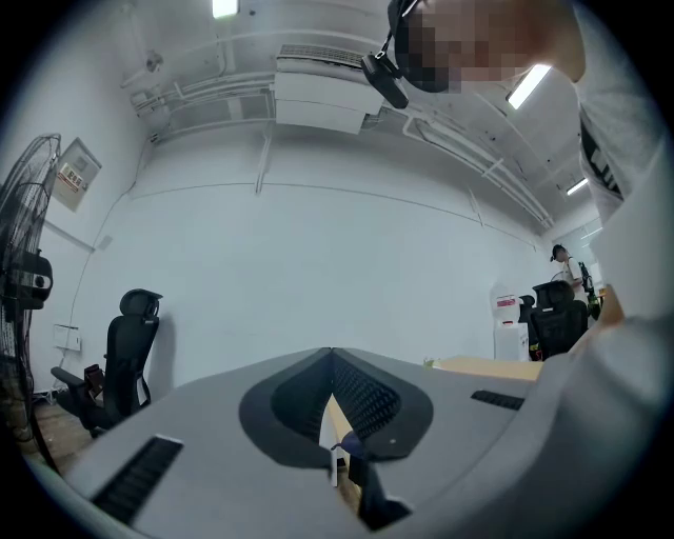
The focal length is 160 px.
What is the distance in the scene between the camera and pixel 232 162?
4.043 feet

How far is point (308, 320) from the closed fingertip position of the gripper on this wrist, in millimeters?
928

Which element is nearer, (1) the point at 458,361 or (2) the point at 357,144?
(1) the point at 458,361

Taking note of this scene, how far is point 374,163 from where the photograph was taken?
5.073 ft

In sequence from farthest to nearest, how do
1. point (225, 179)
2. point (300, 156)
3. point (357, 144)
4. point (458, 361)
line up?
1. point (357, 144)
2. point (300, 156)
3. point (225, 179)
4. point (458, 361)

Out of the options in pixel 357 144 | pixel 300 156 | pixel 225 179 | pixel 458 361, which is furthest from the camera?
pixel 357 144

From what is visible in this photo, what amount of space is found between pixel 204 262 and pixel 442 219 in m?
2.220

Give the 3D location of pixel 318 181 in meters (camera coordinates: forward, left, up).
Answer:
(1.320, 0.154, 0.782)

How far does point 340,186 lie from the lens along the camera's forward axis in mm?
1345

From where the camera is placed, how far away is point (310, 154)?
1.419m

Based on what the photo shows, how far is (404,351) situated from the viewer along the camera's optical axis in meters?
1.021

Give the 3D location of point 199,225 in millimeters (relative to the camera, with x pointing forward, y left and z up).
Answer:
(1011, 1079, 338)

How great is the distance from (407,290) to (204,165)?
224.5cm

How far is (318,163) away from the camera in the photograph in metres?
1.392

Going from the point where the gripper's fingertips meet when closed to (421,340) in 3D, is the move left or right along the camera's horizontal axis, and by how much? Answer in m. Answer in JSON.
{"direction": "right", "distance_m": 0.649}

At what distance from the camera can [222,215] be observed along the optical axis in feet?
3.511

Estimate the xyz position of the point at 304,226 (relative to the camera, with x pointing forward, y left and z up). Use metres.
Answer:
(1.162, 0.232, 0.313)

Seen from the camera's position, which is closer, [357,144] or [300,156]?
[300,156]

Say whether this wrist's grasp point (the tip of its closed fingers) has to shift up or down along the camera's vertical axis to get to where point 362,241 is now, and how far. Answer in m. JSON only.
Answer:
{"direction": "up", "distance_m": 0.262}

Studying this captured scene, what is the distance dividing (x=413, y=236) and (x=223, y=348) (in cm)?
169.4

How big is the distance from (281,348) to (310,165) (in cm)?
156.5

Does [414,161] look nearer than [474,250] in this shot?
No

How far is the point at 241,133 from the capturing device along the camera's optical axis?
4.520 ft

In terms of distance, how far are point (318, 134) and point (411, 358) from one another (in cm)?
245.2

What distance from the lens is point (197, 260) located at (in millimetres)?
941

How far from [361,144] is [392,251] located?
1.419m

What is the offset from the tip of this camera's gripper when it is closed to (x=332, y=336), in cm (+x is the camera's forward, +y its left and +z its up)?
(86.1, 3.0, -38.4)
